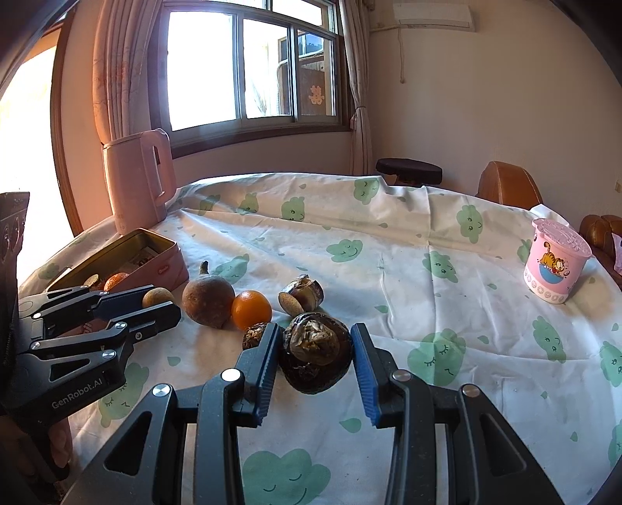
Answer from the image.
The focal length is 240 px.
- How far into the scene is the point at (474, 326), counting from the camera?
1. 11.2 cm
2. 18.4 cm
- 2
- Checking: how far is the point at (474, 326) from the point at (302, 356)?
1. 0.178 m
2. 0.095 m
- 1
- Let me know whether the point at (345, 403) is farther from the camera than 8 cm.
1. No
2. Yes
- 2
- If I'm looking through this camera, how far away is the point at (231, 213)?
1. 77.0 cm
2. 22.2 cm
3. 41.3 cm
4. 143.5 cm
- 3
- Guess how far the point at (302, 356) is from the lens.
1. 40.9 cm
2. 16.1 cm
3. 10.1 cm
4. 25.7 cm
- 3
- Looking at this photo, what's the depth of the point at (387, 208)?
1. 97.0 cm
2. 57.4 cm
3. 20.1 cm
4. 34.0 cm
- 4
